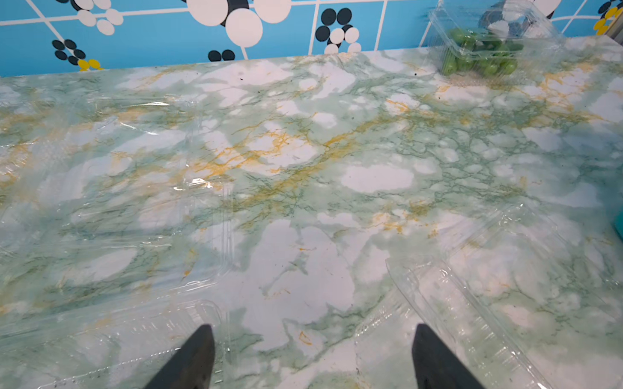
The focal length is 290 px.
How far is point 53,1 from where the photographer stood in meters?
0.355

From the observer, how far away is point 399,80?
0.440 metres

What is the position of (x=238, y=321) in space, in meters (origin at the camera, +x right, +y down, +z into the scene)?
(-0.062, 0.100, 0.249)

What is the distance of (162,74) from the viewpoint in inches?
16.51

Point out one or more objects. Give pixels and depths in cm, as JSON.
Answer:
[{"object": "marbled tabletop", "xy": [305, 167], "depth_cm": 33.9}]

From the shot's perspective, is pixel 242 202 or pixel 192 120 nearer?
pixel 242 202

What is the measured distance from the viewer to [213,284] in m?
0.264

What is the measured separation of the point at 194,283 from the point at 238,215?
0.242 ft

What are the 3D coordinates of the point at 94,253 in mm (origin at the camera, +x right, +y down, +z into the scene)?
(-206, 52, 273)

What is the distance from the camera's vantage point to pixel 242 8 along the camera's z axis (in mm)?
409

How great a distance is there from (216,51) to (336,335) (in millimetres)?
420

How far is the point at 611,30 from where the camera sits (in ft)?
1.879

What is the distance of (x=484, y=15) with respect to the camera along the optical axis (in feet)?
1.548

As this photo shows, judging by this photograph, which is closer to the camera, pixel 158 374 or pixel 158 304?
pixel 158 374

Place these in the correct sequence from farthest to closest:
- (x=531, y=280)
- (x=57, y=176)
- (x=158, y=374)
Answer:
(x=57, y=176), (x=531, y=280), (x=158, y=374)

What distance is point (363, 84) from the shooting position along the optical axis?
16.91 inches

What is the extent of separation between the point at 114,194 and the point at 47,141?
0.127 metres

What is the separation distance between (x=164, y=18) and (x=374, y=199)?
379 millimetres
